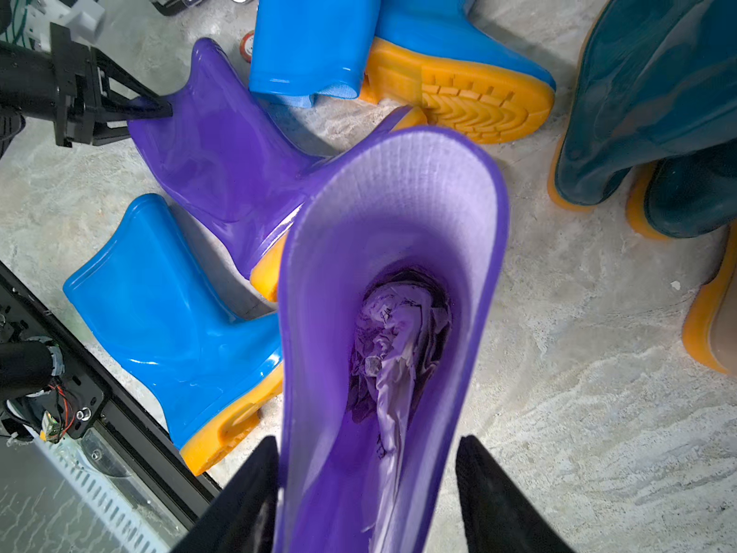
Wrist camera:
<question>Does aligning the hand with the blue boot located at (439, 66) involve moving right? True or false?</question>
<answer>True.</answer>
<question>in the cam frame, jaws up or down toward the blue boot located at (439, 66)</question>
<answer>Up.</answer>
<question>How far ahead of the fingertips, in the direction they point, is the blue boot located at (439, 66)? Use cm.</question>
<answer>26.9 cm.</answer>
